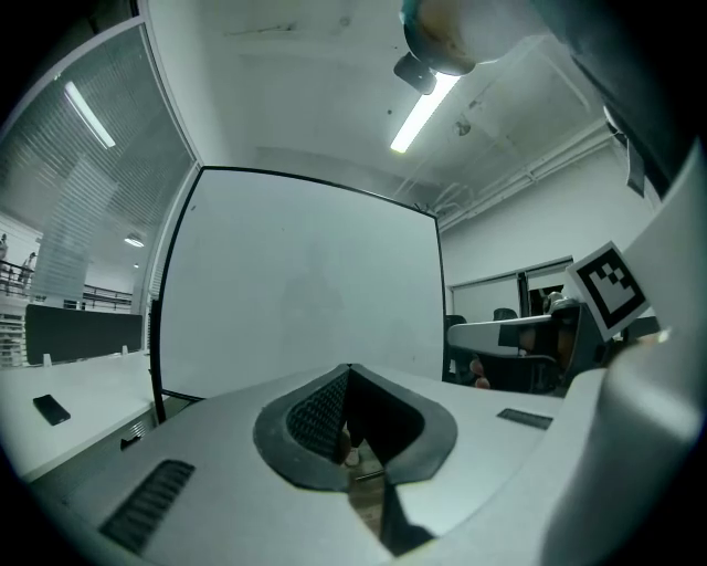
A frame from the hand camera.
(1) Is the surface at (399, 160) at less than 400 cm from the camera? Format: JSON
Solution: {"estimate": true}
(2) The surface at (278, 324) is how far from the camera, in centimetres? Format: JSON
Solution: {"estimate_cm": 45.6}
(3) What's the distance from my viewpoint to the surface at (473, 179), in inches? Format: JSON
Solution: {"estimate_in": 81.7}
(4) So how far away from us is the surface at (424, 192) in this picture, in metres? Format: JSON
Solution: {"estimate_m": 2.604}
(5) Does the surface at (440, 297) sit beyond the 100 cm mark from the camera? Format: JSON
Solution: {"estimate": false}
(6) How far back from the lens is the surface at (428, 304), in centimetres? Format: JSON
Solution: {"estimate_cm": 64.8}
